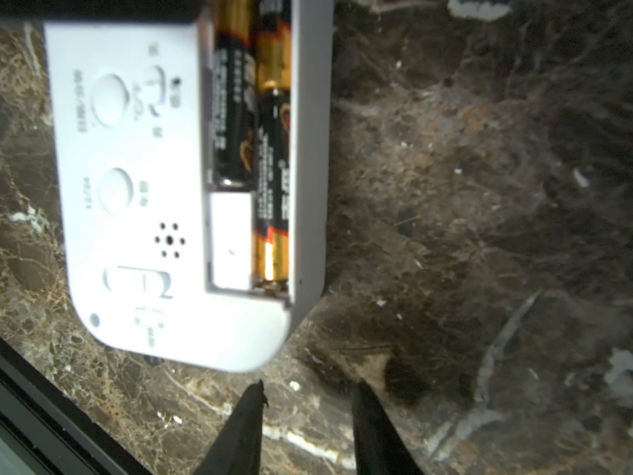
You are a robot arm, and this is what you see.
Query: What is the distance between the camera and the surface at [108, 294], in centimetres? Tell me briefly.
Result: Measured from the camera, the surface at [108, 294] is 7.6cm away.
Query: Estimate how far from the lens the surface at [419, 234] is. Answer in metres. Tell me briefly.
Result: The surface at [419, 234] has a depth from the camera of 0.101m.
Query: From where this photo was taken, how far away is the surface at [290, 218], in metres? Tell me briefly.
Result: Seen from the camera, the surface at [290, 218] lies at a depth of 0.066m.
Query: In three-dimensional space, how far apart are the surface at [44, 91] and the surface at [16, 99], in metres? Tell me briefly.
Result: As the crow flies, the surface at [44, 91] to the surface at [16, 99] is 0.022m.
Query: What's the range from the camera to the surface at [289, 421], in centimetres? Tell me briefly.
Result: Along the camera's viewing axis, the surface at [289, 421] is 11.9cm out.
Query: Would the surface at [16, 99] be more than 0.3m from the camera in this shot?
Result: no
